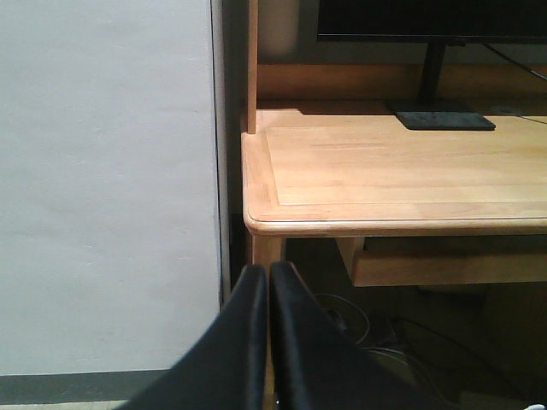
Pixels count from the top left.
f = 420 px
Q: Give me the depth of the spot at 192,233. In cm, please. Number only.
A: 85.8
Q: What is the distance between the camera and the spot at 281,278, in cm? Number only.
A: 10.5
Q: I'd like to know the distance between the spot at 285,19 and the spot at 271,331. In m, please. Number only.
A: 0.928
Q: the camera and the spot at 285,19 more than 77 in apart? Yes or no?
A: No.
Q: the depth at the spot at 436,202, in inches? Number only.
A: 22.4
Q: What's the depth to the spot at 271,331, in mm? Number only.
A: 103
